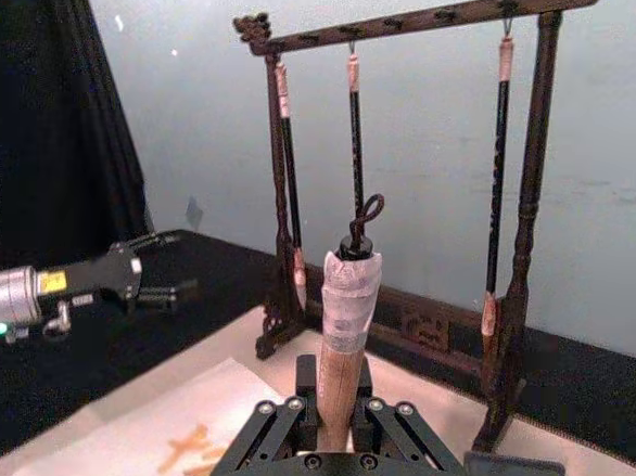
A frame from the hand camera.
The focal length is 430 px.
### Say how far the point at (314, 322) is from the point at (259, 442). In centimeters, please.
43.4

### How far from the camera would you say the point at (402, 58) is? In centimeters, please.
51.0

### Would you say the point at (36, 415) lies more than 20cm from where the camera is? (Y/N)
Y

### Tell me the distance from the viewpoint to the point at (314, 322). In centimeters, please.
55.1

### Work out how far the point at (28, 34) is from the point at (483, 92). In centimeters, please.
90.1

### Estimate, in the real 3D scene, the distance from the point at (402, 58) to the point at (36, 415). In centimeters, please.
57.2

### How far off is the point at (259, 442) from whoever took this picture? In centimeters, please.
12.0

